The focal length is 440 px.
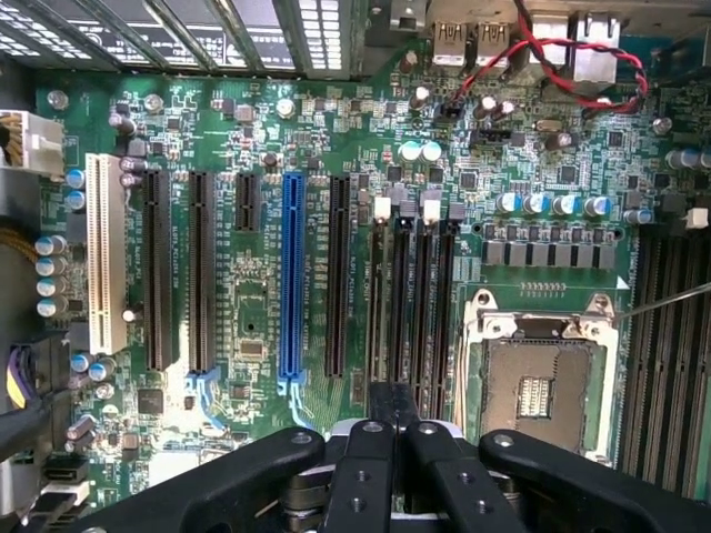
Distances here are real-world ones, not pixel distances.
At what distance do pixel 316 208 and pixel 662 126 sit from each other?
0.160 metres

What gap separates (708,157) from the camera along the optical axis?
7.50 inches

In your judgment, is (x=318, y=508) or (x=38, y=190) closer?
(x=318, y=508)

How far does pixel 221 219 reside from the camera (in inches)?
7.71

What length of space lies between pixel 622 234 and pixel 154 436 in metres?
0.238

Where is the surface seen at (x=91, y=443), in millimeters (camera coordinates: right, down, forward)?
(-124, 81, 205)

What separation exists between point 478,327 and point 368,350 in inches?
2.04

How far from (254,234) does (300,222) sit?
0.078 feet

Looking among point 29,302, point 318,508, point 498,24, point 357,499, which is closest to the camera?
point 357,499

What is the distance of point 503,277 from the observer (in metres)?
0.201

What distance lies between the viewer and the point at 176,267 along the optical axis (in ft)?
0.645

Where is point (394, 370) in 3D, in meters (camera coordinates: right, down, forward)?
(0.019, 0.046, 0.202)

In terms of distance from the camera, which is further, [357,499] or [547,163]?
[547,163]

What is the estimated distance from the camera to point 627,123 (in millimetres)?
195

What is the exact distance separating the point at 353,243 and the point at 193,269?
7.0cm

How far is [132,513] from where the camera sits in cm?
7.3

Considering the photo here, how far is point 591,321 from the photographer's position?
19.9 cm

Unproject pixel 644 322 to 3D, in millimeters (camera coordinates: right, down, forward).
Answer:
(136, 24, 203)

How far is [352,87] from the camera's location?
0.191 metres

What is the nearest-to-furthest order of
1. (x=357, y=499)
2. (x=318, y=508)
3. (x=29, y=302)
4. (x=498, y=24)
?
1. (x=357, y=499)
2. (x=318, y=508)
3. (x=498, y=24)
4. (x=29, y=302)

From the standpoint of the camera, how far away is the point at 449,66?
178 mm

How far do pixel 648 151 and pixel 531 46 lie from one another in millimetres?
81

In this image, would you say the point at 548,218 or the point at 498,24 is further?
the point at 548,218
